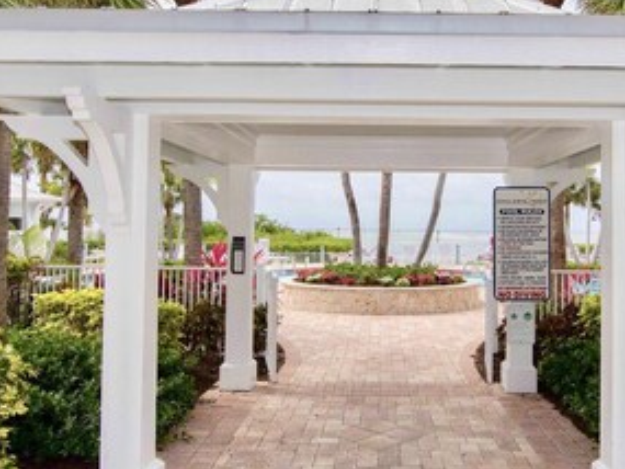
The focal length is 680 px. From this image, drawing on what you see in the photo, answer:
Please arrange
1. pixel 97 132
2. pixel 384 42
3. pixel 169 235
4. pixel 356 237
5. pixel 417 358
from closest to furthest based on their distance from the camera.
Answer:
pixel 384 42 < pixel 97 132 < pixel 417 358 < pixel 356 237 < pixel 169 235

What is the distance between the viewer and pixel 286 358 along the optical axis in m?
9.93

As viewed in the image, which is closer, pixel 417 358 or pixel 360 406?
pixel 360 406

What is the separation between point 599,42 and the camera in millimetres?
3194

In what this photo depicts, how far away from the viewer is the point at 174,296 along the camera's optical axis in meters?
10.3

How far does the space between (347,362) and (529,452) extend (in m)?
4.20

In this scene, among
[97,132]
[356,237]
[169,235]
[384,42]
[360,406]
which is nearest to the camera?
[384,42]

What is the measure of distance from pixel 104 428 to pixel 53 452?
3.10ft

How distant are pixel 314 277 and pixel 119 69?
11.8 metres

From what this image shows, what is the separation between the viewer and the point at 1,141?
647 cm

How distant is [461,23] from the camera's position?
3.22m

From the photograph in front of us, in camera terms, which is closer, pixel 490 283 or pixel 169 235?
pixel 490 283

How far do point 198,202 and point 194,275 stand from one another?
8.23ft

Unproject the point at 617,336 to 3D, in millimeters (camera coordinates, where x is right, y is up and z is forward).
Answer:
(1954, -651, 4193)

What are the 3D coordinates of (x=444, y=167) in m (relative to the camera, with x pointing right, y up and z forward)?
(1.66, 0.84, 8.33)

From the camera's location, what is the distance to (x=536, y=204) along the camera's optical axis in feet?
24.0

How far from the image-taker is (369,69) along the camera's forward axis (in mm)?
3906

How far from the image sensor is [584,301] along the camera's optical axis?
26.4ft

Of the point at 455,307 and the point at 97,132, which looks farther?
the point at 455,307

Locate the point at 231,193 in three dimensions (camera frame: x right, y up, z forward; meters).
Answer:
(-0.91, 0.49, 8.16)

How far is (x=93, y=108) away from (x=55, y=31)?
0.58 m

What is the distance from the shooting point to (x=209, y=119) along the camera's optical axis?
4613 mm

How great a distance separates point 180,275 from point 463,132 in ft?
16.6
